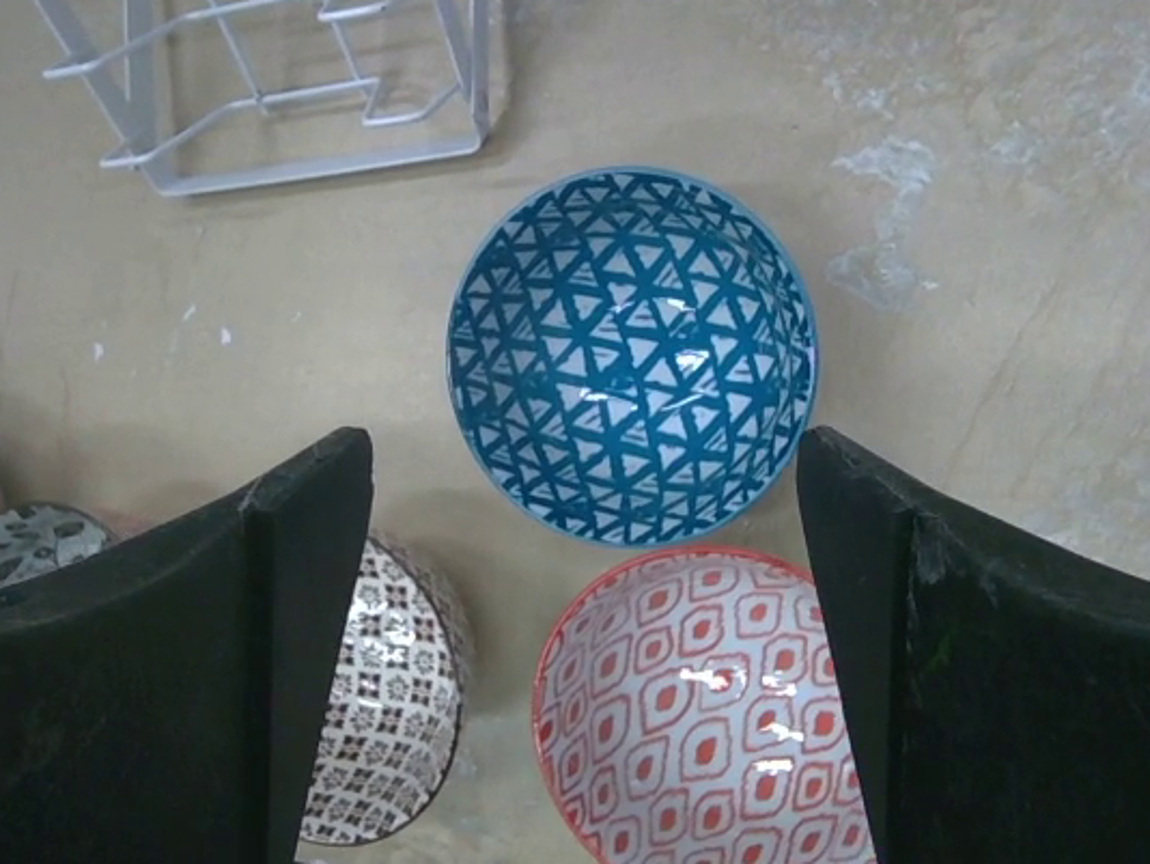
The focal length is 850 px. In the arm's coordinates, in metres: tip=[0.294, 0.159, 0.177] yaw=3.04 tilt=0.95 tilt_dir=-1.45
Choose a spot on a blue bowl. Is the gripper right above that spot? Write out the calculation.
Blue bowl: pixel (634, 358)
Where the gripper would land: (716, 412)
Gap right in the picture ≈ -0.031 m
Gap up in the picture ≈ 0.019 m
Picture right, in the arm's axes = (cos(yaw), sin(yaw)) = (cos(3.04), sin(3.04)) = (-0.995, 0.101)
Picture up, in the arm's axes = (-sin(yaw), cos(yaw)) = (-0.101, -0.995)
Move = gap right * picture right + gap up * picture up = -0.031 * (-0.995, 0.101) + 0.019 * (-0.101, -0.995) = (0.029, -0.022) m
Goal = tip + move = (0.294, 0.159) + (0.029, -0.022) = (0.323, 0.137) m
Length of the move = sqrt(0.029^2 + (-0.022)^2) = 0.036 m
Lined up (within 0.02 m)? 0.036 >= 0.02, so no
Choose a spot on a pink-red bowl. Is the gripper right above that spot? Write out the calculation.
Pink-red bowl: pixel (688, 712)
Where the gripper would land: (716, 412)
Gap right in the picture ≈ -0.012 m
Gap up in the picture ≈ -0.108 m
Picture right, in the arm's axes = (cos(yaw), sin(yaw)) = (cos(3.04), sin(3.04)) = (-0.995, 0.101)
Picture up, in the arm's axes = (-sin(yaw), cos(yaw)) = (-0.101, -0.995)
Move = gap right * picture right + gap up * picture up = -0.012 * (-0.995, 0.101) + (-0.108) * (-0.101, -0.995) = (0.023, 0.106) m
Goal = tip + move = (0.294, 0.159) + (0.023, 0.106) = (0.317, 0.265) m
Length of the move = sqrt(0.023^2 + 0.106^2) = 0.108 m
Lined up (within 0.02 m)? 0.108 >= 0.02, so no
